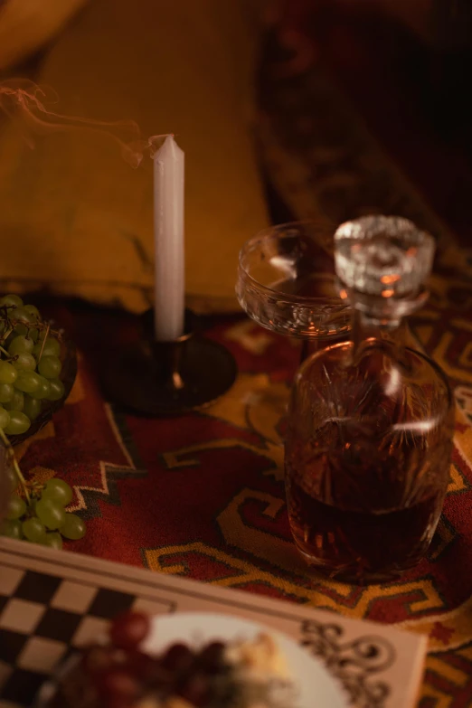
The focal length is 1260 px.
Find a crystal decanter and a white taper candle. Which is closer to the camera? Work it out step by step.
Crystal decanter: pixel (372, 417), depth ≈ 84.3 cm
White taper candle: pixel (169, 240), depth ≈ 93.7 cm
Compare the depths: 84.3 < 93.7
Closer: crystal decanter
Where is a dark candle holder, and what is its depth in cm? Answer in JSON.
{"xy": [170, 372], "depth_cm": 98.2}
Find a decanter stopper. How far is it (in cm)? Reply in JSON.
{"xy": [382, 257], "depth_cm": 71.6}
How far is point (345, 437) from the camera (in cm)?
83.1
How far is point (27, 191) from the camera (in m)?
1.073
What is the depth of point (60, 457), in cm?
91.1
